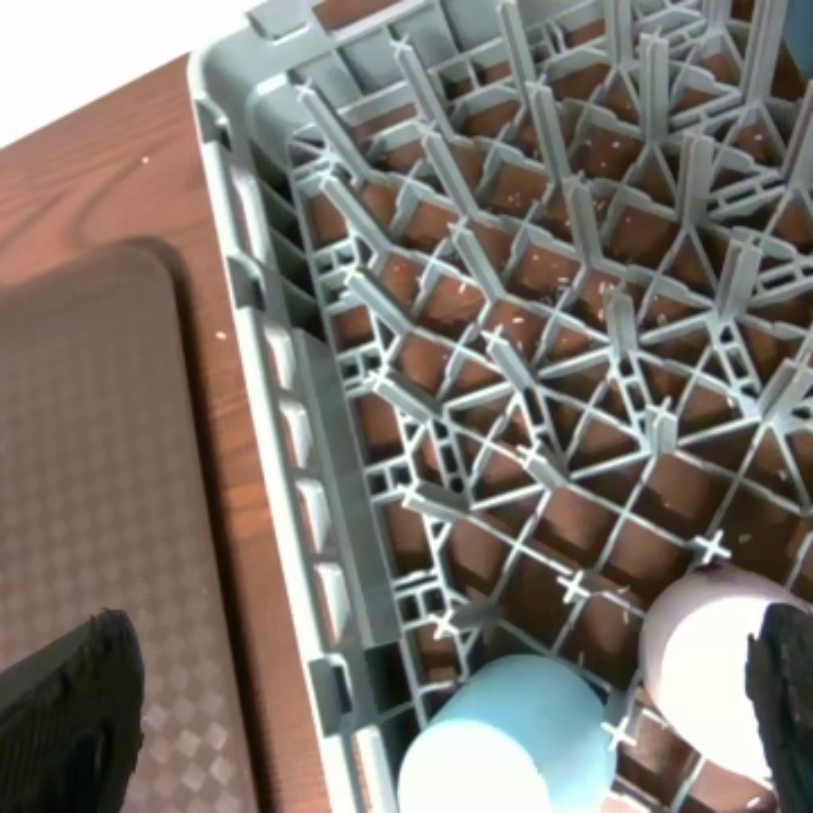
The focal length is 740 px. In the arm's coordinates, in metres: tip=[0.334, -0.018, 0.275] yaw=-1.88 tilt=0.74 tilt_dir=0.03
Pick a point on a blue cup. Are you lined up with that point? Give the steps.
Blue cup: pixel (511, 753)
Where the gripper would land if it went straight down: (602, 621)
Error right in the picture ≈ -0.027 m
Error up in the picture ≈ -0.044 m
Picture right, in the arm's axes = (cos(yaw), sin(yaw)) = (cos(-1.88), sin(-1.88)) = (-0.304, -0.953)
Picture up, in the arm's axes = (-sin(yaw), cos(yaw)) = (0.953, -0.304)
Move = error right * picture right + error up * picture up = -0.027 * (-0.304, -0.953) + (-0.044) * (0.953, -0.304) = (-0.034, 0.039) m
New position = tip + move = (0.334, -0.018) + (-0.034, 0.039) = (0.300, 0.021) m
Length of the move = sqrt((-0.034)^2 + 0.039^2) = 0.052 m
Lined up (within 0.02 m)? 0.052 >= 0.02, so no
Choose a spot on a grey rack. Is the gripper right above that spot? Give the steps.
Grey rack: pixel (615, 339)
Where the gripper would land if it went straight down: (602, 621)
Error right in the picture ≈ 0.016 m
Error up in the picture ≈ 0.129 m
Picture right, in the arm's axes = (cos(yaw), sin(yaw)) = (cos(-1.88), sin(-1.88)) = (-0.304, -0.953)
Picture up, in the arm's axes = (-sin(yaw), cos(yaw)) = (0.953, -0.304)
Move = error right * picture right + error up * picture up = 0.016 * (-0.304, -0.953) + 0.129 * (0.953, -0.304) = (0.118, -0.054) m
New position = tip + move = (0.334, -0.018) + (0.118, -0.054) = (0.452, -0.072) m
Length of the move = sqrt(0.118^2 + (-0.054)^2) = 0.130 m
Lined up (within 0.02 m)? 0.130 >= 0.02, so no
